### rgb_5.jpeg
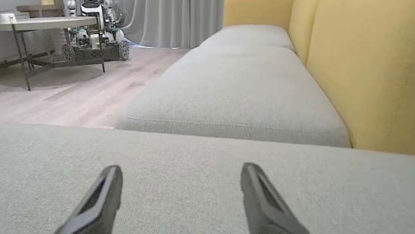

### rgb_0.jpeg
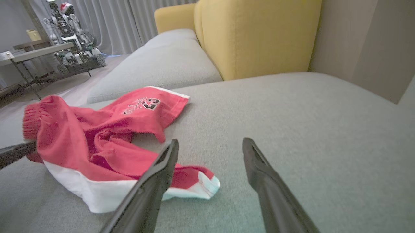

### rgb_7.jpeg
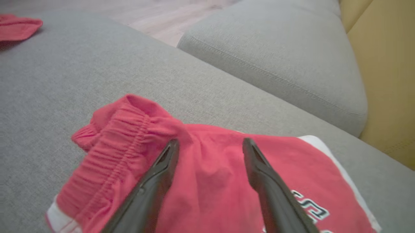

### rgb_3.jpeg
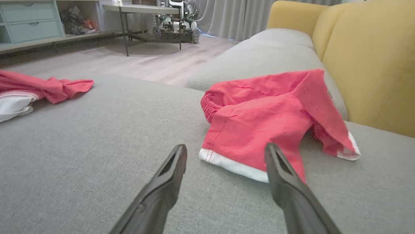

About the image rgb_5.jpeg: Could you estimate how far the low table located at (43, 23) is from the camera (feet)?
Around 6.2 ft

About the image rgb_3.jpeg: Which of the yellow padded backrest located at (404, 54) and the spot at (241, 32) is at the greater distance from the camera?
The spot at (241, 32)

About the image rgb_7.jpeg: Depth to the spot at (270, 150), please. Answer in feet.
Around 0.5 ft

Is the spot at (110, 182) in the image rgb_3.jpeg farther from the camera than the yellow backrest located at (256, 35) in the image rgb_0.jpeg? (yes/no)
No

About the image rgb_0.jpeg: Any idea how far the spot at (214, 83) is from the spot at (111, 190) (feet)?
Around 1.1 ft

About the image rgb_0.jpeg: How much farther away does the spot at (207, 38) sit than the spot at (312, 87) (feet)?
Around 2.1 ft

